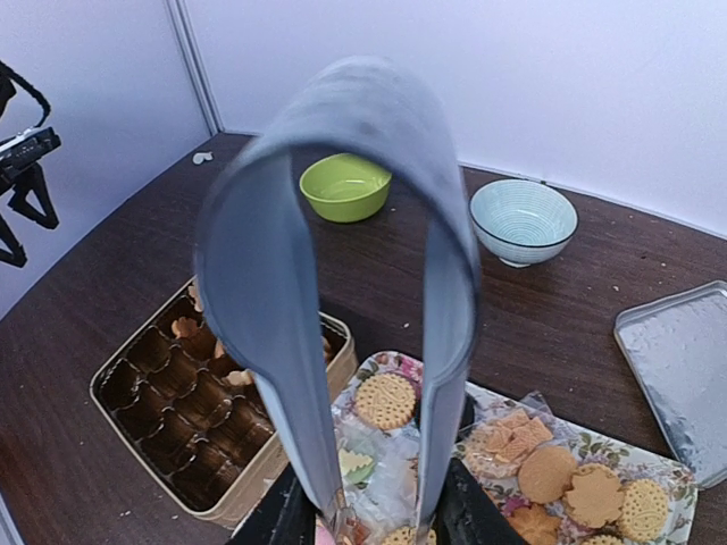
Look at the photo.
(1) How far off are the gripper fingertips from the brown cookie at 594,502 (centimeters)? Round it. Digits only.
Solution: 21
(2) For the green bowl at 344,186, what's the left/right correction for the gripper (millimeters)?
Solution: 36 left
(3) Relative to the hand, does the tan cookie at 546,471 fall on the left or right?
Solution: right
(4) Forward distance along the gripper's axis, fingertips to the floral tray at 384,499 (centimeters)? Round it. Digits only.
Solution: 9
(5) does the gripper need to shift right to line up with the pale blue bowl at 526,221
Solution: Yes.
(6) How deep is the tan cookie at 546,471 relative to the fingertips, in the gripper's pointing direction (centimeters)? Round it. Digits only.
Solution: 8
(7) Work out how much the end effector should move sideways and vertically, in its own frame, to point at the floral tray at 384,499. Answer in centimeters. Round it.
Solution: 1 right / 15 down
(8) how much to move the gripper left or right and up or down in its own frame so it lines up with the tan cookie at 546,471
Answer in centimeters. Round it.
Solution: 12 right / 13 down
